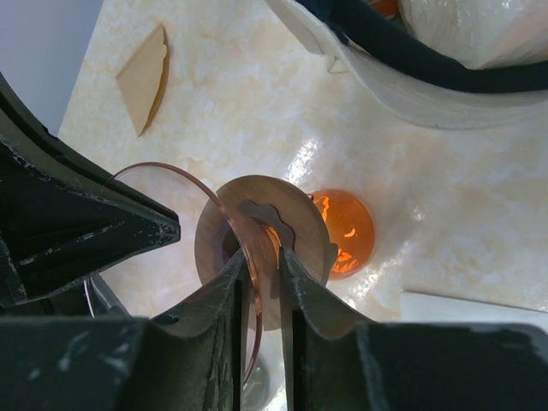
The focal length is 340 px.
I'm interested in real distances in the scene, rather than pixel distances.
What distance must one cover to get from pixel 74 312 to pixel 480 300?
20.47 inches

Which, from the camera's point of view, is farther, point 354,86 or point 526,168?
point 354,86

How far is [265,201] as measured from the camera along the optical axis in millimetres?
211

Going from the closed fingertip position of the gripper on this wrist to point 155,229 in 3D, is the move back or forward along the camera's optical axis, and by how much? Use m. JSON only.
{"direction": "forward", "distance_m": 0.033}

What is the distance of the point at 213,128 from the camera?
41.5 centimetres

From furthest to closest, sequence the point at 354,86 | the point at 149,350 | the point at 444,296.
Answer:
the point at 354,86 → the point at 444,296 → the point at 149,350

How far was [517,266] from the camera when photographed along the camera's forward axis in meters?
0.26

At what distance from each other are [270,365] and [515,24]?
36.1 centimetres

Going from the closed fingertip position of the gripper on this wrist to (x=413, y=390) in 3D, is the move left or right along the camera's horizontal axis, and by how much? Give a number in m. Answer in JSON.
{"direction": "right", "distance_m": 0.017}

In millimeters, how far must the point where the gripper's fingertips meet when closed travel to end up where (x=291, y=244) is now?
53

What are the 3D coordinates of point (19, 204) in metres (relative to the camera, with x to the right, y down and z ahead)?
(-0.106, -0.002, 0.138)

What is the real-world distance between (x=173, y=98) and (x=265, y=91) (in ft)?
0.49

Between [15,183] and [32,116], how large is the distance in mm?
38

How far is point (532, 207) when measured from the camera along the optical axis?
0.25 meters

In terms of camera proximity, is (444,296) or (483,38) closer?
(483,38)

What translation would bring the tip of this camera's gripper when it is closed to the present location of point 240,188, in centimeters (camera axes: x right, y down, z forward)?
(-1.8, -3.3, 7.2)

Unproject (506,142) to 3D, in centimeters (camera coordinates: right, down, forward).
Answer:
(18.4, -5.2, 26.2)

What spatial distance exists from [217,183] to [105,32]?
13.40 inches

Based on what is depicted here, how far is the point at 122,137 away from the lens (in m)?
0.51

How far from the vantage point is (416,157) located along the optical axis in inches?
11.68

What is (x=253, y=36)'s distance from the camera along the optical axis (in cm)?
38.5

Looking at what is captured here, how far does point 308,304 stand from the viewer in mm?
85

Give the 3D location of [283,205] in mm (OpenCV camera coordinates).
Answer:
(6, -1, 205)

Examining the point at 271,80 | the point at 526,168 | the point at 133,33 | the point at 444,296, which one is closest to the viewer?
the point at 526,168

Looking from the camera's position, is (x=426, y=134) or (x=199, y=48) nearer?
(x=426, y=134)

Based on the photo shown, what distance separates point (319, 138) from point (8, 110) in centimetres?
26.3

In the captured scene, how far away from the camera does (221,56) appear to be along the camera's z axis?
0.41m
